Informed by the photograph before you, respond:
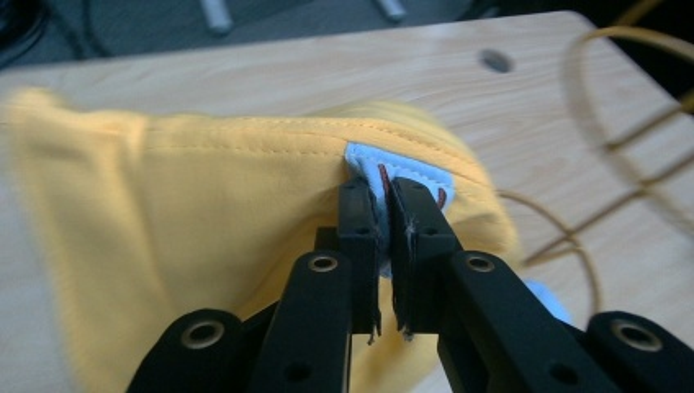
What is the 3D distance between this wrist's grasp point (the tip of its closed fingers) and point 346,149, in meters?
0.02

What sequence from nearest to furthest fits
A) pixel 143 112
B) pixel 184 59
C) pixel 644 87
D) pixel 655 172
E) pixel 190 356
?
pixel 190 356 < pixel 143 112 < pixel 184 59 < pixel 655 172 < pixel 644 87

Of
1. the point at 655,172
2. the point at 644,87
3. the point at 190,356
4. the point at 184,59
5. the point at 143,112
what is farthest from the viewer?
the point at 644,87

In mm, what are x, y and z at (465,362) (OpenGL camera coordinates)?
(23, -32, -68)

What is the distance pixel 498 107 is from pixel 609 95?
198 mm

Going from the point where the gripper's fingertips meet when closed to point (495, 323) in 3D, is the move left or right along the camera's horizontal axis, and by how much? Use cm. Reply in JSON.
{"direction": "right", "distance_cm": 1.9}

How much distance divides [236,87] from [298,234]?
27.3cm

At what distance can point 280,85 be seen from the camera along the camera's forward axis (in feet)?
1.24

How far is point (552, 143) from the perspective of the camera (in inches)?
16.43

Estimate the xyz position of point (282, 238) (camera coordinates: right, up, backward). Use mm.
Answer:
(-27, -17, -148)

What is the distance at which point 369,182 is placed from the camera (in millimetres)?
114

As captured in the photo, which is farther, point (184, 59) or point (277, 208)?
point (184, 59)

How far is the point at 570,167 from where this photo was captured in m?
0.40

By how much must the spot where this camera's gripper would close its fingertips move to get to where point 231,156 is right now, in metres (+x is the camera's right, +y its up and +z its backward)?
(-0.051, 0.012, -0.034)

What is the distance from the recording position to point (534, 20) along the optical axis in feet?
1.86

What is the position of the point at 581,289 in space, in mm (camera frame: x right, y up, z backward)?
(214, -84, -321)

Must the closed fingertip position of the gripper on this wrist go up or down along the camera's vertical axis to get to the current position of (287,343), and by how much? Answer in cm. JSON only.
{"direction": "down", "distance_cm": 2.7}

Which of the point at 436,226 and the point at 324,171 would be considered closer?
the point at 436,226

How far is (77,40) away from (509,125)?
1.37m

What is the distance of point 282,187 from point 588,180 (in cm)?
39.3

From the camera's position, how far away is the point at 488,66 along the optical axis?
47.5cm

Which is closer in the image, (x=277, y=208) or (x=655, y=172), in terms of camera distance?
(x=277, y=208)

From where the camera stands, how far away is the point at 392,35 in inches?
18.48

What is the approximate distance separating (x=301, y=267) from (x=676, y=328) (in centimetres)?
41.0

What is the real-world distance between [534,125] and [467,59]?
4.94 inches

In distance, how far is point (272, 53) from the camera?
1.323 feet

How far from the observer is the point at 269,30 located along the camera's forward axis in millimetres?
1396
